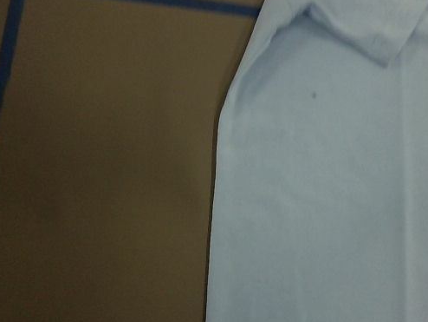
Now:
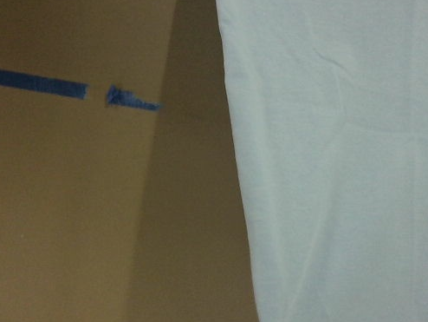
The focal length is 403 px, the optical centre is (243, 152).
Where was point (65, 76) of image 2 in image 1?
out of view
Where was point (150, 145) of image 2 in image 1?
out of view
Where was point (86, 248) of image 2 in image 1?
out of view
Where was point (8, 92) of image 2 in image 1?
out of view
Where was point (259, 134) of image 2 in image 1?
out of view
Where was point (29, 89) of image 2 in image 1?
out of view
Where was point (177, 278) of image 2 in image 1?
out of view
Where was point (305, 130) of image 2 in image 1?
out of view
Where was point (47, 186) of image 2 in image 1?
out of view
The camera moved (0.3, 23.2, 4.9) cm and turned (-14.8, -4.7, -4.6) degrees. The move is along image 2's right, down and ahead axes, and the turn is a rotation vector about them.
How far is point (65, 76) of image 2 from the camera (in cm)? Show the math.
In image 1: out of view, so can't triangulate
Depth: about 25.7 cm
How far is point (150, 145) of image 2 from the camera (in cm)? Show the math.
In image 1: out of view, so can't triangulate
Depth: about 26.5 cm
